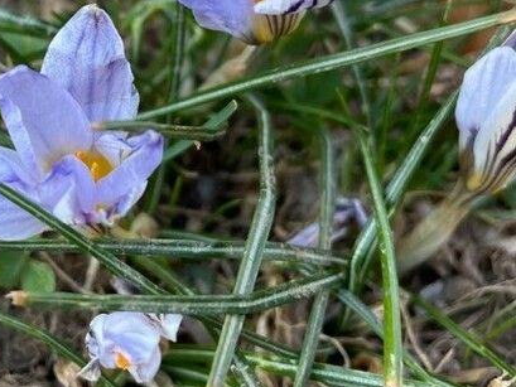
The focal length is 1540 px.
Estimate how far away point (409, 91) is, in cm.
37.5
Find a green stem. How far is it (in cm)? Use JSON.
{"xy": [246, 262], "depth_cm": 29.7}
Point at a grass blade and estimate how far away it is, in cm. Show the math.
Position in the image: (186, 301)
Edge pixels: (14, 304), (340, 281)
Apparent size = sqrt((340 - 14)^2 + (304 - 281)^2) = 327 px
True size: about 6.2 cm
Distance = focal length * true size / apparent size = 1540 * 6.2 / 327 = 29.2 cm
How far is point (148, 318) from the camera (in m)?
0.296
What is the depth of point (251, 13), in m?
0.299
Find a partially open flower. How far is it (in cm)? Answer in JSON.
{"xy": [48, 141], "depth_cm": 29.4}
